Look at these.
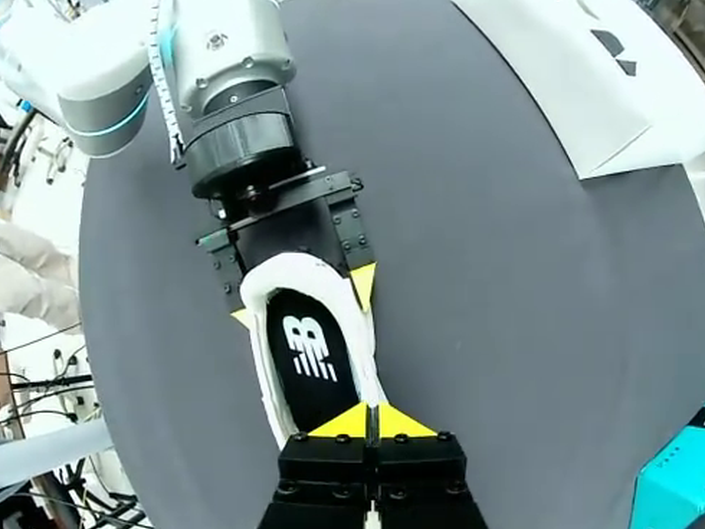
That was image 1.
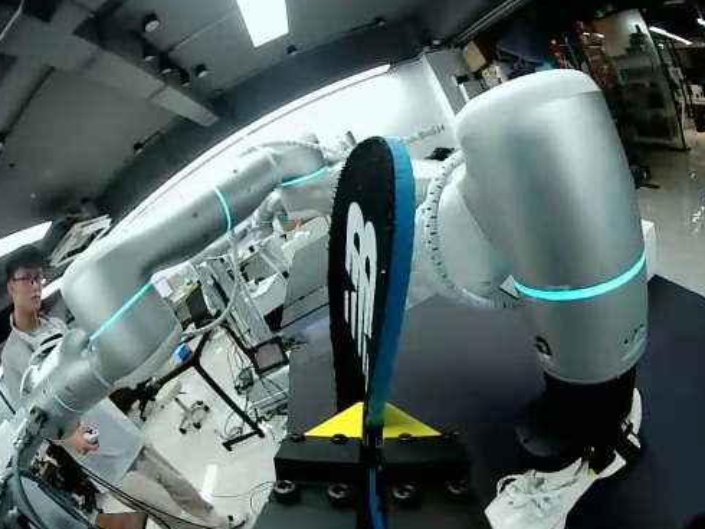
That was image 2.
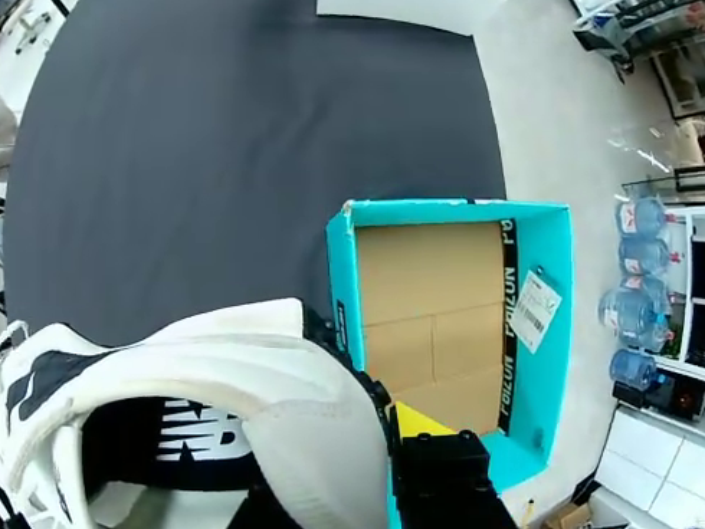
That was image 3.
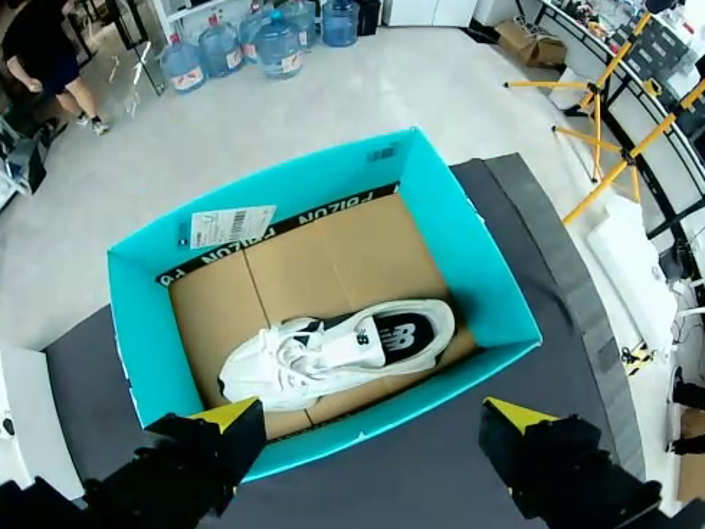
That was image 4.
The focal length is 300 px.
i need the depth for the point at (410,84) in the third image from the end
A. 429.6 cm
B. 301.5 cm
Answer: A.
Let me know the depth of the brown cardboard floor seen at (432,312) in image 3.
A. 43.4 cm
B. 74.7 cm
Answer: A.
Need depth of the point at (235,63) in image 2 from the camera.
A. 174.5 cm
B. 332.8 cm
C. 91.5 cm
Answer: B.
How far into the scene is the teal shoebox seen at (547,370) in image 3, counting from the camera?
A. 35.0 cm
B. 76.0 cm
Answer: A.
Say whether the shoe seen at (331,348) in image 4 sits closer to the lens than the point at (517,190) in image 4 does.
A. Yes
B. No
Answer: A.
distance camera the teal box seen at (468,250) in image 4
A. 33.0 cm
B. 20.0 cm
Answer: A.
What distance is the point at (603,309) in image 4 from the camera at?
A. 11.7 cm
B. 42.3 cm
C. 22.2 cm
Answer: B.
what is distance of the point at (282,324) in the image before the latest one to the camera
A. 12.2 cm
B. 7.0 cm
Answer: A.
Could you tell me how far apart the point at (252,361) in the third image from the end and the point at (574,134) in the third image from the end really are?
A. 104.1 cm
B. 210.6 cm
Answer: B.
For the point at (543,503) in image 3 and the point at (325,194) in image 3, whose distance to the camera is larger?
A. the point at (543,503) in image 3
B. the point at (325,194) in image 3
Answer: A.
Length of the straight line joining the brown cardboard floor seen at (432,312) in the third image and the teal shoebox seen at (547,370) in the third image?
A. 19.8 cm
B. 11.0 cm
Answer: A.
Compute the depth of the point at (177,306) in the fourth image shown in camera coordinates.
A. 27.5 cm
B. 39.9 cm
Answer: B.
